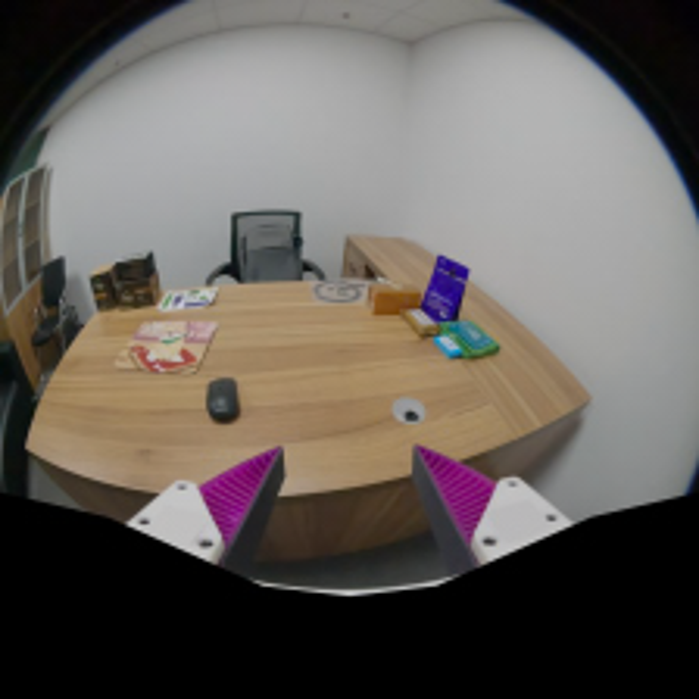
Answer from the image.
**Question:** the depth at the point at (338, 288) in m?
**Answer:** 0.928 metres

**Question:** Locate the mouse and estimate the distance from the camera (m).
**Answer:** (223, 397), 0.438 metres

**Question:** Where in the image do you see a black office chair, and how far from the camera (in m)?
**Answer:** (269, 244), 1.373 metres

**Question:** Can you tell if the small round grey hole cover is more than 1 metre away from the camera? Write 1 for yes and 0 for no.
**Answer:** 0

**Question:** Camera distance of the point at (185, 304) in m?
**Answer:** 0.738 metres

